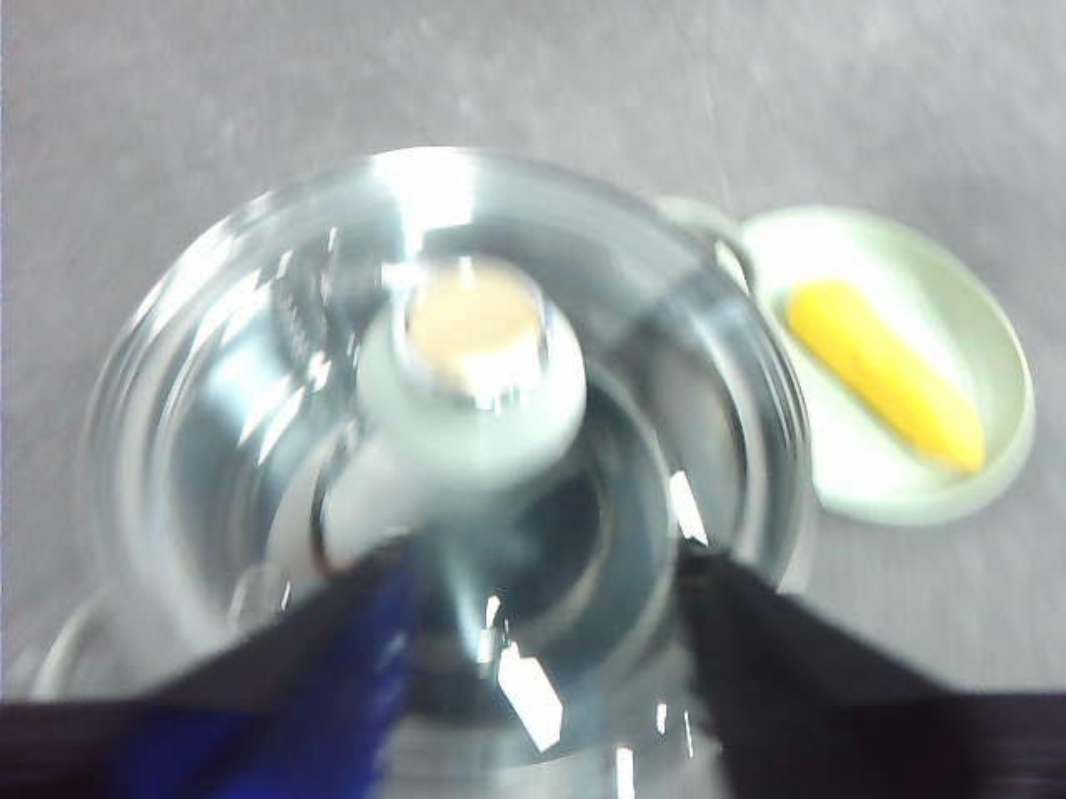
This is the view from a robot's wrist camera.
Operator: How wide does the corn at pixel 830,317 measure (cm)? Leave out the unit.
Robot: 3.7
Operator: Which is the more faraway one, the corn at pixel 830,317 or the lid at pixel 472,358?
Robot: corn
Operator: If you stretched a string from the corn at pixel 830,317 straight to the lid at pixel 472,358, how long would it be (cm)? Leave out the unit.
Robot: 30.2
